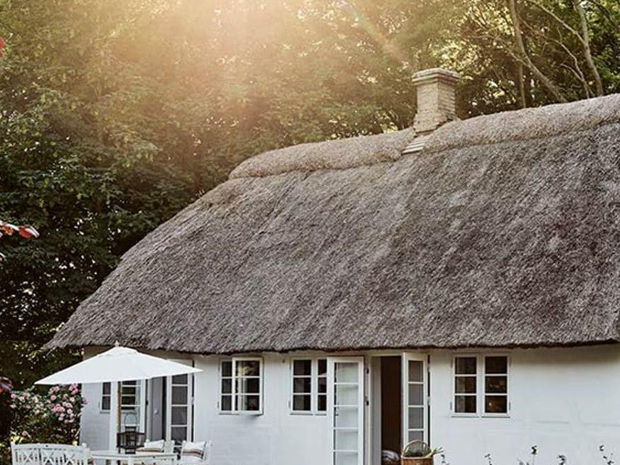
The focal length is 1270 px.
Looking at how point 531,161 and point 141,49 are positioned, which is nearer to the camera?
point 531,161

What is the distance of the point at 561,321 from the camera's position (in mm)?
14174

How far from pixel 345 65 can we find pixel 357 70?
12.0 inches

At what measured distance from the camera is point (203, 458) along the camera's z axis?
16.3 metres

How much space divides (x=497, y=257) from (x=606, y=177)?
1742mm

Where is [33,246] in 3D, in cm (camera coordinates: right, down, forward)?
(-527, 26, 2450)

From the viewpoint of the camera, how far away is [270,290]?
18213mm

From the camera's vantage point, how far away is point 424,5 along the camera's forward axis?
79.9 feet

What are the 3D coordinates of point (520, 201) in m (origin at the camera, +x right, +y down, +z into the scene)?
(2.77, -0.41, 16.56)

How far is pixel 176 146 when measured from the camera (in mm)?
26843

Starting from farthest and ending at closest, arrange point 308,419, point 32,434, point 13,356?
point 13,356, point 32,434, point 308,419

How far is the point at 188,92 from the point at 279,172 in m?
5.14

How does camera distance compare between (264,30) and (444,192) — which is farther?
(264,30)

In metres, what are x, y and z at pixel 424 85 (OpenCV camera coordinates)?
(1.85, -2.36, 20.27)

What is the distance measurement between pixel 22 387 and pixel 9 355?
3.20 feet

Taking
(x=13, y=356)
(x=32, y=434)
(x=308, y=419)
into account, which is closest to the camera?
(x=308, y=419)

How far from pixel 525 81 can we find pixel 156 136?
8059mm

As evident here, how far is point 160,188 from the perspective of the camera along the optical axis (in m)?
25.6

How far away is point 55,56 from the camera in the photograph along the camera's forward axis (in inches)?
1006

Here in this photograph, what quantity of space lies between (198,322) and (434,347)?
4580mm

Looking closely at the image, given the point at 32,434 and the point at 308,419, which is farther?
the point at 32,434

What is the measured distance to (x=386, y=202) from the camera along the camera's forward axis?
18746 mm

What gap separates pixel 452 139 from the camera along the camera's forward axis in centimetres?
1905
